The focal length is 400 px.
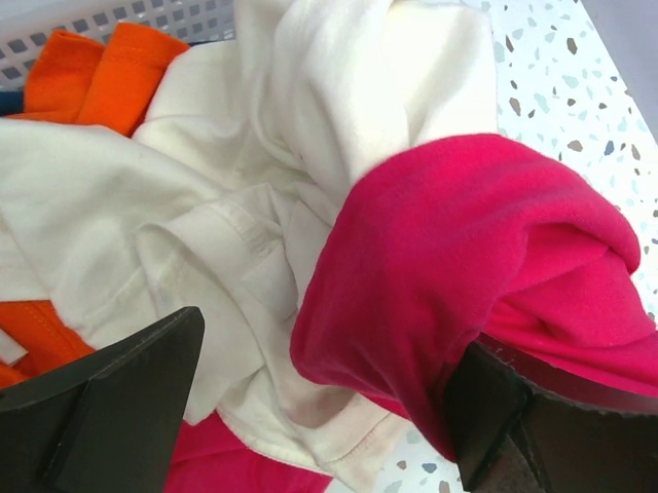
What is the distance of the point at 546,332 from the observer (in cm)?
11.7

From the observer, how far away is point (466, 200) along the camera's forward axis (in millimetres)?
105

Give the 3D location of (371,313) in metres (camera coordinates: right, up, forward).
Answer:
(0.010, -0.017, 0.109)

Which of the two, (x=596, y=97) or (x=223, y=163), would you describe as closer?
(x=223, y=163)

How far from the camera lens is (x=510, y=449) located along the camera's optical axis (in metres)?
0.08

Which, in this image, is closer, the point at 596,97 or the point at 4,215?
the point at 4,215

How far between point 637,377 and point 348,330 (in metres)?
0.09

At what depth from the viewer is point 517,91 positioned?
41.5cm

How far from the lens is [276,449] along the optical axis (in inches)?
7.84

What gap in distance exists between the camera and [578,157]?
440 millimetres

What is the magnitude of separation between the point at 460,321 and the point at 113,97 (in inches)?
8.36

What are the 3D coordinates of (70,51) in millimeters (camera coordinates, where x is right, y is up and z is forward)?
(-139, 104, 207)

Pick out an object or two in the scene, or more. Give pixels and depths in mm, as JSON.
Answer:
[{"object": "cream t-shirt", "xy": [206, 205], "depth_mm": 193}, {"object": "orange t-shirt", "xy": [103, 72], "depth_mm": 209}]

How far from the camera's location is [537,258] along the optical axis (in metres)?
0.11

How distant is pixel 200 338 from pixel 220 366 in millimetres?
52

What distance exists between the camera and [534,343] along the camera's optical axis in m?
0.12

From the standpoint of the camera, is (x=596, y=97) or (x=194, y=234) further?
(x=596, y=97)

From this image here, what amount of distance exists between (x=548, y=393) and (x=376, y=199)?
0.06 meters
